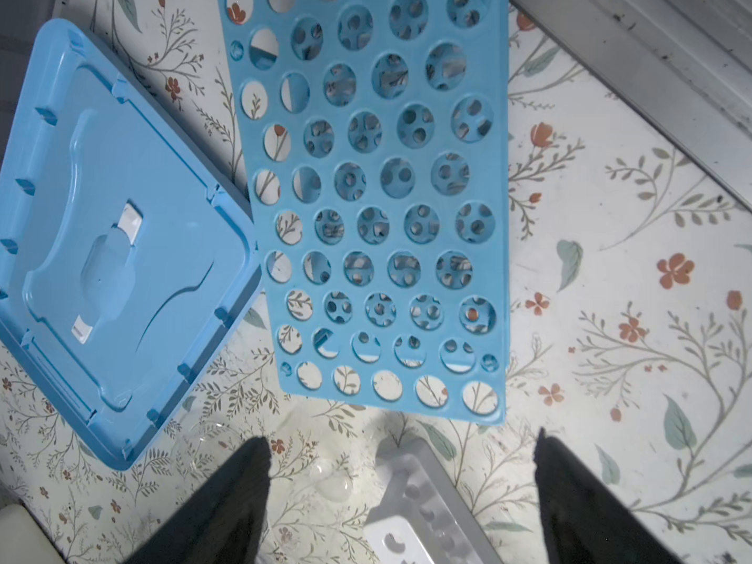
(1) In which direction, left or right, would the aluminium rail at (735, 83) need to slide to be horizontally centred in this wrist-camera image?
Solution: left
(2) What should the robot do to move the blue many-holed rack at (375, 187) to where the aluminium rail at (735, 83) is? Give the distances along the camera's left/right, up/down and forward/back.
Solution: 17 centimetres to the right; 5 centimetres up; 1 centimetre forward
